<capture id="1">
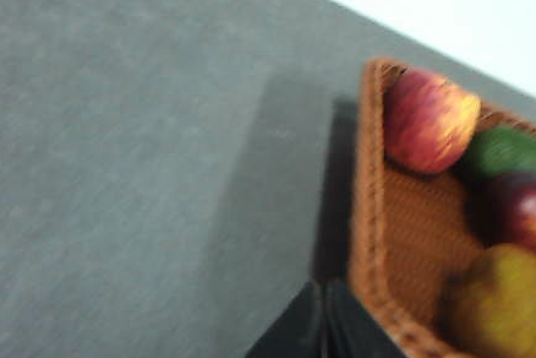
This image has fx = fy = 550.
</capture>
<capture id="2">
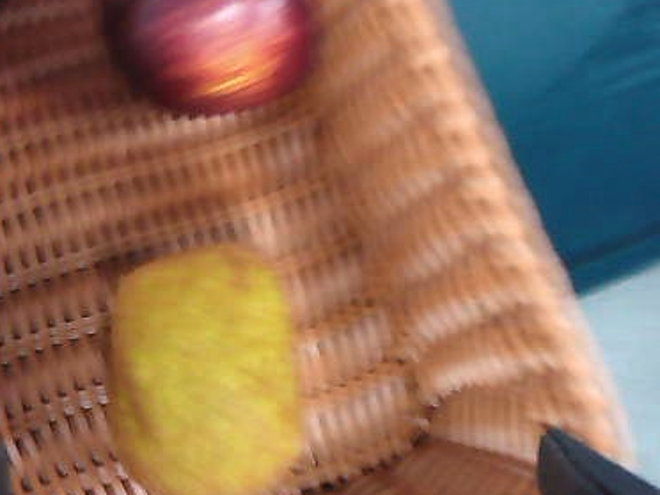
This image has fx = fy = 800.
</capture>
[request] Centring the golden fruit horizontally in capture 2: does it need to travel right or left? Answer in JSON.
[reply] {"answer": "right"}
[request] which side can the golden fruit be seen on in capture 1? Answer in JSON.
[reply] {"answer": "right"}
